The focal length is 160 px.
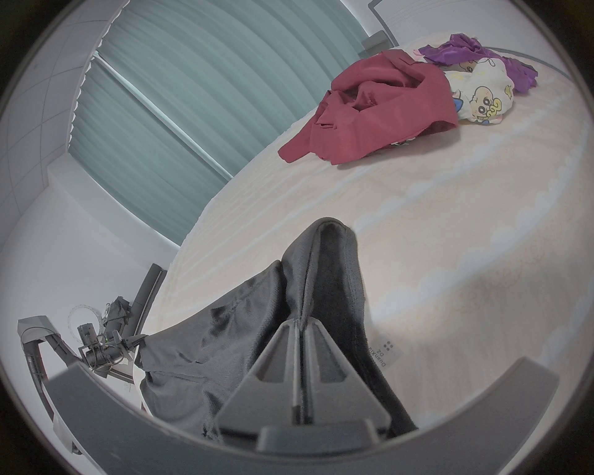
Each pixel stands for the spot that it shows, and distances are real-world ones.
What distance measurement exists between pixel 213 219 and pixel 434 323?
770 mm

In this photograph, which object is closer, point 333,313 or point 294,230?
point 333,313

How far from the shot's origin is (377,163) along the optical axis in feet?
0.562

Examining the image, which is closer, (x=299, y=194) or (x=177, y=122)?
(x=299, y=194)

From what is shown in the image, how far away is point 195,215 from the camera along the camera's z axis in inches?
73.31

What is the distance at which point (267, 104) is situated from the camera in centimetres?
109.5

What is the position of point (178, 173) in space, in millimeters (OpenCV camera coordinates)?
(-1305, -708, 1442)

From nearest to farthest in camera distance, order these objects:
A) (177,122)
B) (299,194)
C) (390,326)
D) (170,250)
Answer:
(390,326)
(299,194)
(177,122)
(170,250)

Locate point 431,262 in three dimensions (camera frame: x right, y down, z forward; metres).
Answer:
(0.090, 0.017, 0.086)

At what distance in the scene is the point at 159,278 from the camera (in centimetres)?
174.1

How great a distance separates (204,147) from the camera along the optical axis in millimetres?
1305

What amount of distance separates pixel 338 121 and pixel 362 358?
0.261 m

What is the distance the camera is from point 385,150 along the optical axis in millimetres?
174

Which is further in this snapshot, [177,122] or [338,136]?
[177,122]

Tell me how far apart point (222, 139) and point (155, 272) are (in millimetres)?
1934

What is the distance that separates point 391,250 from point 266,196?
296 millimetres

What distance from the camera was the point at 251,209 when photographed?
370 millimetres

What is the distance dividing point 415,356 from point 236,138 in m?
1.683

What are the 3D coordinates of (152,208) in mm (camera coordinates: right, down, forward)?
(-1910, -384, 1655)

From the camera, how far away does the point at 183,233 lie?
2.040m

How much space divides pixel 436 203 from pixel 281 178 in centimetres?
31.6

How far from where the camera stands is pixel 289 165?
0.384 meters

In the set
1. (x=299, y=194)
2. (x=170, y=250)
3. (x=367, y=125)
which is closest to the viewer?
(x=367, y=125)
